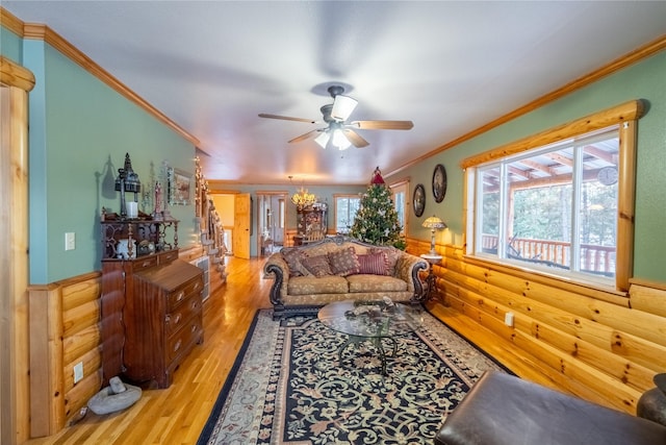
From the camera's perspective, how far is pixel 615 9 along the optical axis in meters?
1.57

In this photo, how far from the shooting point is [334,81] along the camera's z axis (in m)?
2.40

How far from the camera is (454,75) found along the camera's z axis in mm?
2295

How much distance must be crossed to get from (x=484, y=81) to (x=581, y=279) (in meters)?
1.85

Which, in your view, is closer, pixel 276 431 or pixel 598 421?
pixel 598 421

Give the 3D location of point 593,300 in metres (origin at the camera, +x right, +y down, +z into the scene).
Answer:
(2.03, 0.61, 2.26)

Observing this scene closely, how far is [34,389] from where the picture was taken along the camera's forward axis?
1.79 m

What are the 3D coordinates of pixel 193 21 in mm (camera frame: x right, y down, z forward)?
(-809, -1161, 1675)

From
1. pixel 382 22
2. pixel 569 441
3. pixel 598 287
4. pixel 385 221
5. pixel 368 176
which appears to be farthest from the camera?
pixel 368 176

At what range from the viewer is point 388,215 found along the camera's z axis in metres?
5.47

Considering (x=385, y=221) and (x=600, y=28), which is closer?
(x=600, y=28)

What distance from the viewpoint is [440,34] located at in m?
1.78

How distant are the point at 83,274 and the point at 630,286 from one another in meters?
3.91

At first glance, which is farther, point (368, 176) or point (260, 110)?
point (368, 176)

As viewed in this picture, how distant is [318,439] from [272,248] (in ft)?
31.0

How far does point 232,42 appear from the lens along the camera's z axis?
73.5 inches

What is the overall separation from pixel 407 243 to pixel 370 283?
256 centimetres

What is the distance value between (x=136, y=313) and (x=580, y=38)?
12.0 feet

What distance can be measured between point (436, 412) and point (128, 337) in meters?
2.39

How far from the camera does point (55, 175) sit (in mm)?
1886

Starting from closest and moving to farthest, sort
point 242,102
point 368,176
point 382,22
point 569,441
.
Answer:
point 569,441
point 382,22
point 242,102
point 368,176

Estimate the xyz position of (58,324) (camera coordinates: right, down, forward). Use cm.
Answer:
(-176, 65, 186)

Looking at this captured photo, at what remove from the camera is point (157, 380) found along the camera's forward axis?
7.55 feet
